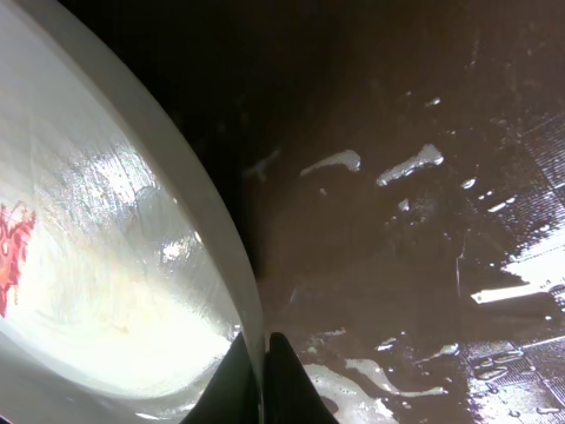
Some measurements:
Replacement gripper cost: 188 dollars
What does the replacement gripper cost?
188 dollars
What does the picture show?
A shiny white dish with a red mark is at the left, with its rim by black gripper tips, over a dark brown surface with wet patches and glare.
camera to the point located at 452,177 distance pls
8.0 cm
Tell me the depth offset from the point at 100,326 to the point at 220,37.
-4.9 cm
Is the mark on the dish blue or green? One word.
Red.
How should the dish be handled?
Grip it firmly by the rim and move it slowly, since it looks wet and may be slippery.
